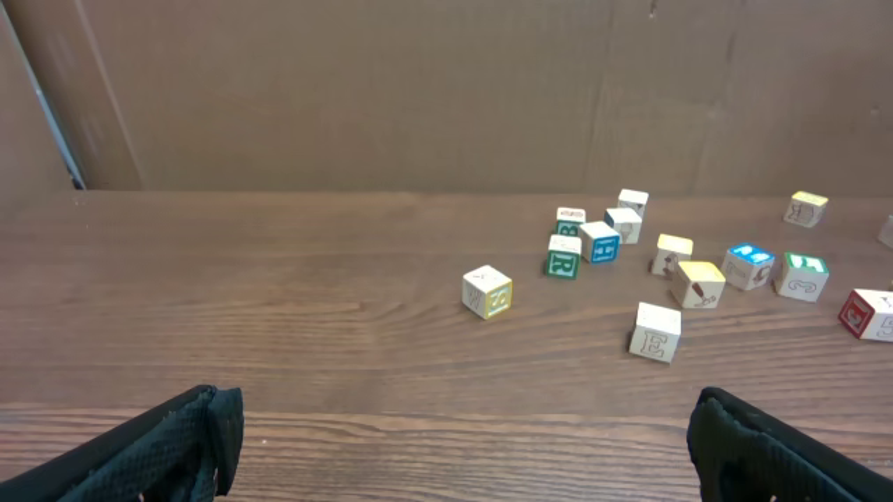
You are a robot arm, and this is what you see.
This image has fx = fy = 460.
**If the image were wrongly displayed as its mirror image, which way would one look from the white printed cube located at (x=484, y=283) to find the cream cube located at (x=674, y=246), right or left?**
left

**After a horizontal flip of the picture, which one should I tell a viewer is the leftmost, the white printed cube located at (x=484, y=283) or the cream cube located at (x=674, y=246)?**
the cream cube

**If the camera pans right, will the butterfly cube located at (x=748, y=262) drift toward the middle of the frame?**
yes

